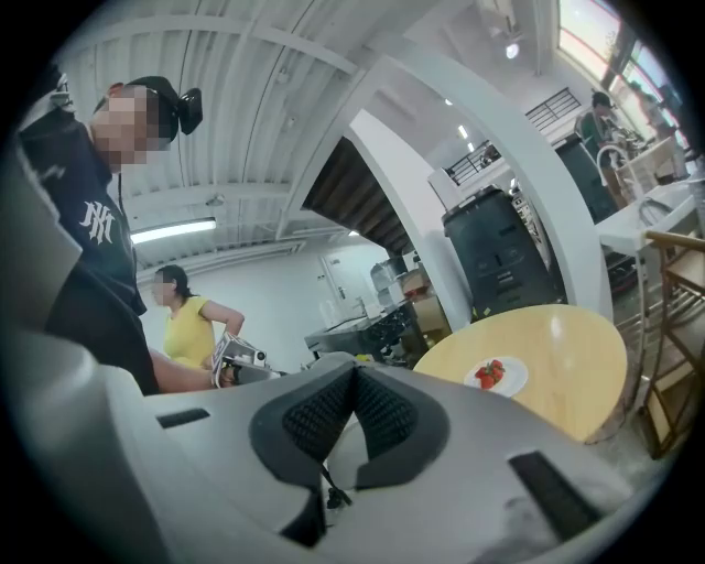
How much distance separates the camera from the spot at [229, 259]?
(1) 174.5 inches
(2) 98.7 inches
2
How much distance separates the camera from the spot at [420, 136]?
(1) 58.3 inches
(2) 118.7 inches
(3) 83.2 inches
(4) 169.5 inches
4
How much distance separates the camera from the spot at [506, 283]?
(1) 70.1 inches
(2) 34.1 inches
2
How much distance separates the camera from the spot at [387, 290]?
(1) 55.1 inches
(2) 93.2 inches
2
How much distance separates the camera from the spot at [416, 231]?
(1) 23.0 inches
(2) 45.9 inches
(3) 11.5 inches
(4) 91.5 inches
2
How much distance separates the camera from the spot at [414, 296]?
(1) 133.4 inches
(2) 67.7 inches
2
